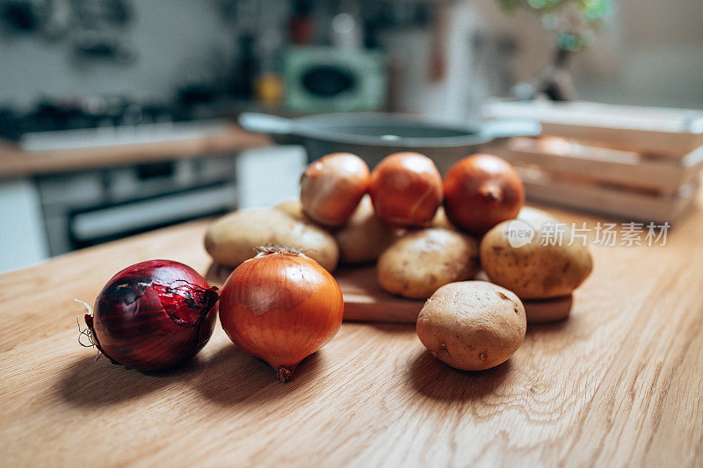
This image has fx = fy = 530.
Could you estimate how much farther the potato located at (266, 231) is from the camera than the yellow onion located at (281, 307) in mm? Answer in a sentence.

How much farther the potato located at (266, 231) is than the yellow onion located at (281, 307) from the camera: 109 millimetres.

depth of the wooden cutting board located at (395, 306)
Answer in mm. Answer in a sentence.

From the viewpoint of this photo, the wooden cutting board located at (395, 306) is 401 millimetres away.

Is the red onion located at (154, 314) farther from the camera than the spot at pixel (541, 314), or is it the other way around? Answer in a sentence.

In this photo, of the red onion located at (154, 314) and the spot at pixel (541, 314), the more distant one is the spot at pixel (541, 314).

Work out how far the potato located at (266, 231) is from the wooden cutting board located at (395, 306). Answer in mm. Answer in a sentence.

The distance of the potato located at (266, 231) from the wooden cutting board located at (395, 306) is about 118 millimetres.

